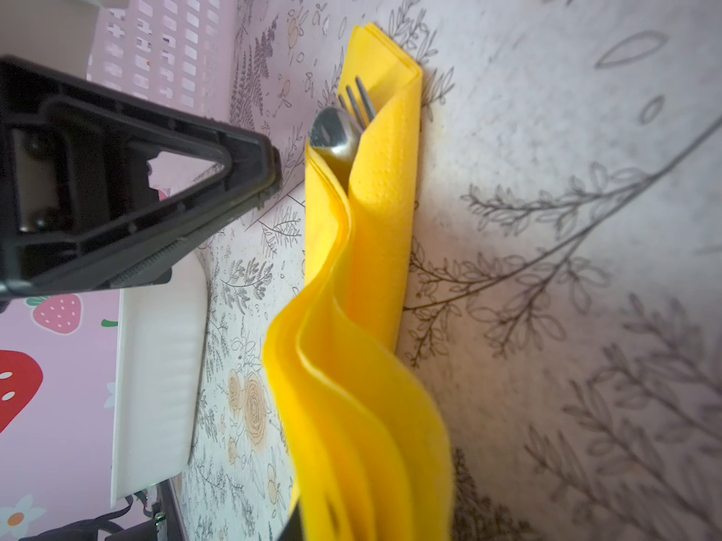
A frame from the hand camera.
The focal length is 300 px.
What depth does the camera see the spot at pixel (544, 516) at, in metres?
about 0.061 metres
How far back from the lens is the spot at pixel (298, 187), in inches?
about 5.9 inches
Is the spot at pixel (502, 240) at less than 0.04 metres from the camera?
nope
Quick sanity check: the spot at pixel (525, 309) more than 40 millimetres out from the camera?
yep
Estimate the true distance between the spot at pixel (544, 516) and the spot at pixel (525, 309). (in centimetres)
about 3.8 centimetres
